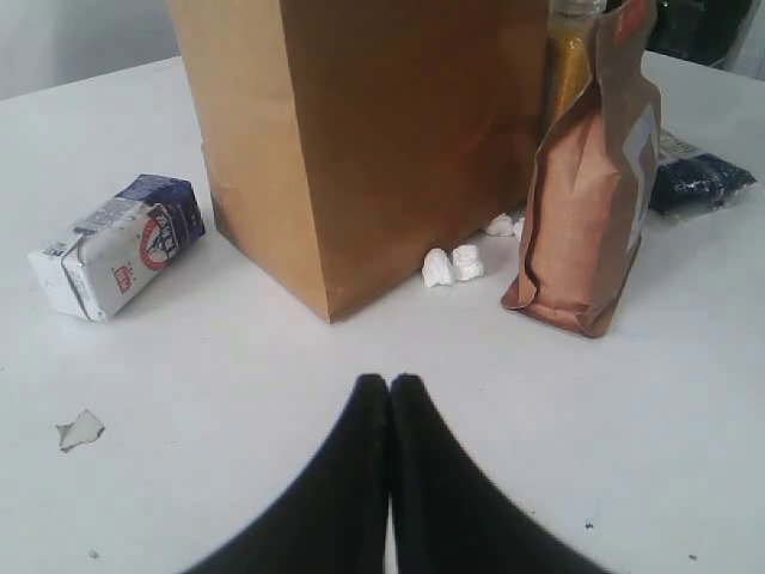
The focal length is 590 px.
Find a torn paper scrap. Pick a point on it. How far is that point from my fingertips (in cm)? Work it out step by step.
Where the fingertips would meet: at (389, 417), depth: about 12.0 cm
Torn paper scrap: at (436, 268), depth: about 39.0 cm
Forward = object depth - fingertip depth = 39.0 - 12.0 = 27.0 cm
Right of the fingertips: about 3.5 cm
Down from the fingertips: about -2.6 cm
Total distance = sqrt(forward^2 + right^2 + down^2) = sqrt(27.0^2 + 3.5^2 + (-2.6)^2) = 27.3 cm
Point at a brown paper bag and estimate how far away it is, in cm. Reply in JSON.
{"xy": [595, 158], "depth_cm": 29.8}
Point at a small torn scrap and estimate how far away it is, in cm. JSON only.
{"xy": [86, 429], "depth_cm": 30.3}
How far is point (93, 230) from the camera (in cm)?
35.5
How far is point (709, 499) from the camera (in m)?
0.273
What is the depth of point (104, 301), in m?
0.352
